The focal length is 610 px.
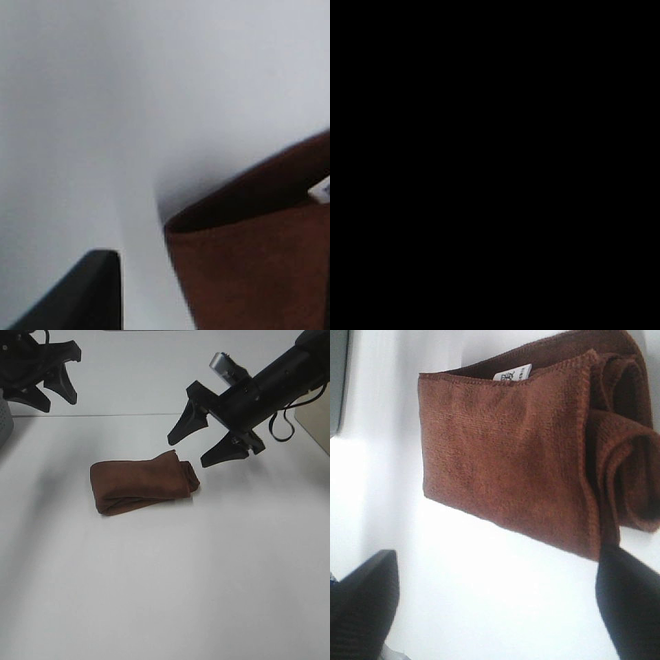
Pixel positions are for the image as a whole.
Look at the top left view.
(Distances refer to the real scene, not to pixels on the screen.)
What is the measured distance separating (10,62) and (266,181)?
132mm

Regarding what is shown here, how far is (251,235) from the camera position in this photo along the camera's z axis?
0.834 feet

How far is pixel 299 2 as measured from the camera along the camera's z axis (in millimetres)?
311

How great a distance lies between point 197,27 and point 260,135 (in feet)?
0.20

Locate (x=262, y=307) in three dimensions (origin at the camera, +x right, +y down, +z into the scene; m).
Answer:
(0.040, 0.058, 0.251)

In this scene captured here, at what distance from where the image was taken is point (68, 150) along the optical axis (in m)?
0.28

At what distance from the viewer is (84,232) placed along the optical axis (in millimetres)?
281

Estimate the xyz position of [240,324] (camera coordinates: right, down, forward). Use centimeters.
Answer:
(3.1, 6.6, 25.5)

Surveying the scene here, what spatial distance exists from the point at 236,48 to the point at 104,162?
87 millimetres

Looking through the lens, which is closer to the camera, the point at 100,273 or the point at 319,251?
the point at 100,273

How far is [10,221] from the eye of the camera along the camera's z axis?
0.27 meters

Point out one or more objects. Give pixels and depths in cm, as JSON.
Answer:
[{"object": "towel", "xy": [272, 288], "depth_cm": 25.1}]

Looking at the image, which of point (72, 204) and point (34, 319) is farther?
point (72, 204)

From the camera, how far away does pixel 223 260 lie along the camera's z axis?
252mm

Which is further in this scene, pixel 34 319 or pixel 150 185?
pixel 150 185

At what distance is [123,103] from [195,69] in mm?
40

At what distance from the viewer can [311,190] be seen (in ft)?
1.00

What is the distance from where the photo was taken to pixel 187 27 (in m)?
0.29
